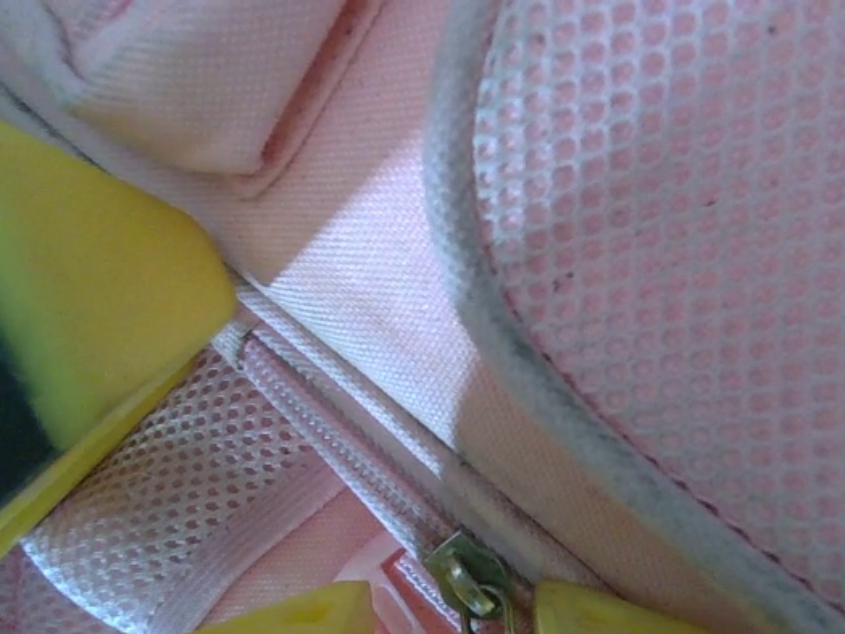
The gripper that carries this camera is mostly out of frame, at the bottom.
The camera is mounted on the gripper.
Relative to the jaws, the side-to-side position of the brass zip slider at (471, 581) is 0.2 cm to the right.
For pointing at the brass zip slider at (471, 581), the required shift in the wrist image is up.
